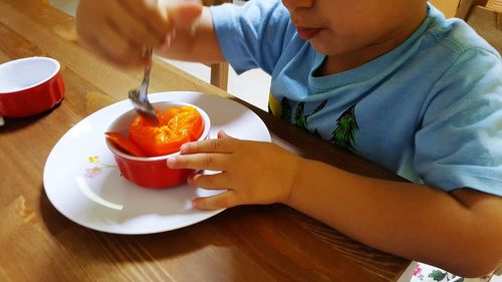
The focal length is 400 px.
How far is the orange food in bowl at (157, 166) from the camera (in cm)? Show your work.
Edge pixels: (106, 131), (210, 132)
Physical span ≈ 12.1 cm
Span in pixels = √((210 - 106)² + (132 - 131)²) = 104 px
Depth = focal length · physical span / span in pixels = 400 · 12.1 / 104 = 46.5 cm
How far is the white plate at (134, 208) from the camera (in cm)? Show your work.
Edge pixels: (44, 190), (269, 135)
Physical span ≈ 27.0 cm
Span in pixels = √((269 - 44)² + (190 - 135)²) = 232 px
Depth = focal length · physical span / span in pixels = 400 · 27.0 / 232 = 46.6 cm
